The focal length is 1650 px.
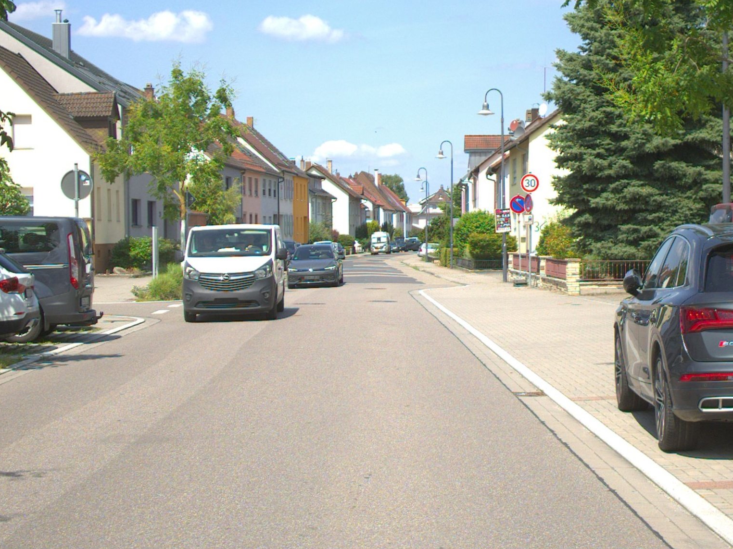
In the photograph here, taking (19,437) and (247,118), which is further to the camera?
(247,118)

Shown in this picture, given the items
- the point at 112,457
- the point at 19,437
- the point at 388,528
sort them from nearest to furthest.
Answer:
the point at 388,528 → the point at 112,457 → the point at 19,437

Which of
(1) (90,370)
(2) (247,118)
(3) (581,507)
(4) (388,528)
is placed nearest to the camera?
(4) (388,528)

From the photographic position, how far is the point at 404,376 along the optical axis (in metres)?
18.9

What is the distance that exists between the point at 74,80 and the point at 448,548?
7094 centimetres

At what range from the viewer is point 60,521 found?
29.2 ft

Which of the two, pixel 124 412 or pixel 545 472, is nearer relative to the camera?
pixel 545 472

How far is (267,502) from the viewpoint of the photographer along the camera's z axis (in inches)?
378

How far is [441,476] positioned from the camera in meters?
10.8

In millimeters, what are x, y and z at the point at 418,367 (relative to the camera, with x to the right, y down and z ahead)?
(634, 1124, 20032)

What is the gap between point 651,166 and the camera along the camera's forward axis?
4495 centimetres

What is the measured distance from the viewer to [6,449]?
12.3 m

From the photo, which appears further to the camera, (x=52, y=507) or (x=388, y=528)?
(x=52, y=507)

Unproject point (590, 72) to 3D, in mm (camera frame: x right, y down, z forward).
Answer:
(6338, -5682, 46511)

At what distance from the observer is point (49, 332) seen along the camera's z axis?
2570cm

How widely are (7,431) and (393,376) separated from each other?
20.5ft

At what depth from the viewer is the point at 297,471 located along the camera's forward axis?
1096cm

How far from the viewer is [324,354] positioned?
72.9ft

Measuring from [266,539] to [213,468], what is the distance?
8.70ft

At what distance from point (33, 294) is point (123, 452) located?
38.2 feet

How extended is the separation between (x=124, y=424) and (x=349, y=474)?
143 inches

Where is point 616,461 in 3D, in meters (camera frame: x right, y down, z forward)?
(1.76, 1.31, 11.60)

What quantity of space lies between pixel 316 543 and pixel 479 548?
0.84 m
